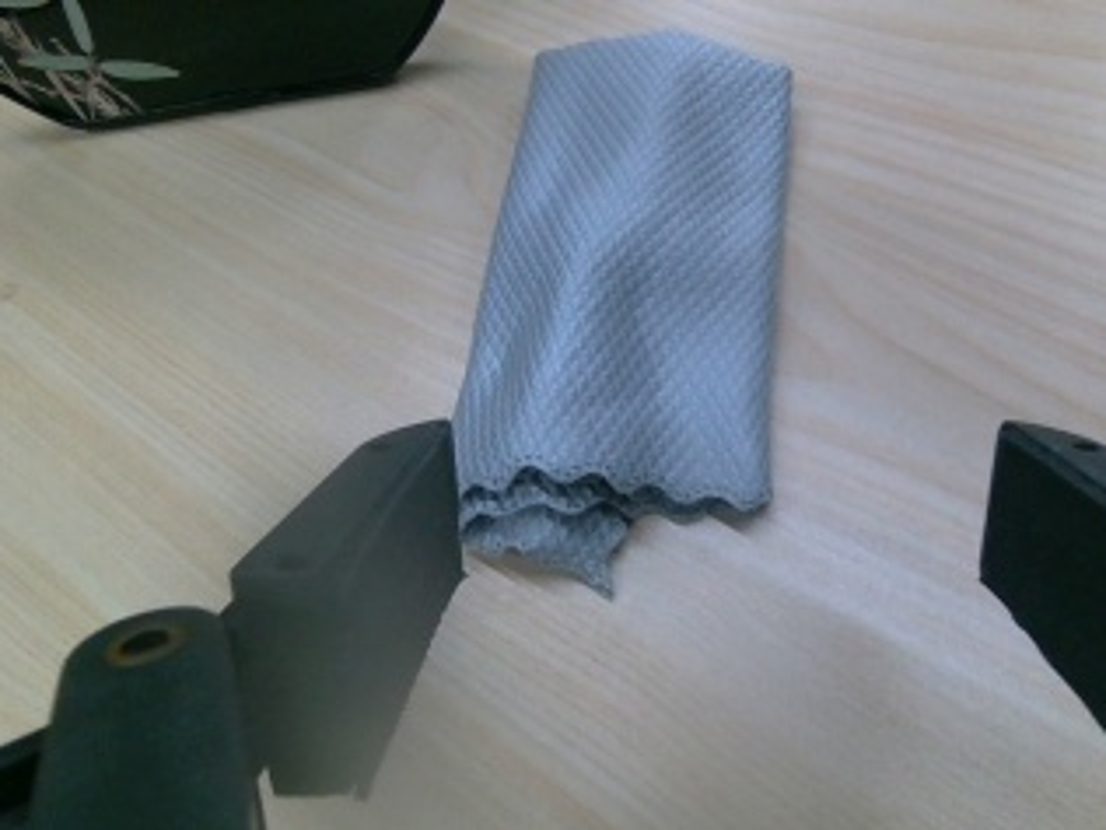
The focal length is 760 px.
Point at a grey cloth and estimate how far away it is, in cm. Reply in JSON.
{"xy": [614, 404], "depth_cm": 15.6}
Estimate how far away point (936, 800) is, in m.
0.138
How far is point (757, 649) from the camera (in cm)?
15.2
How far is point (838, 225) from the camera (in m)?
0.192
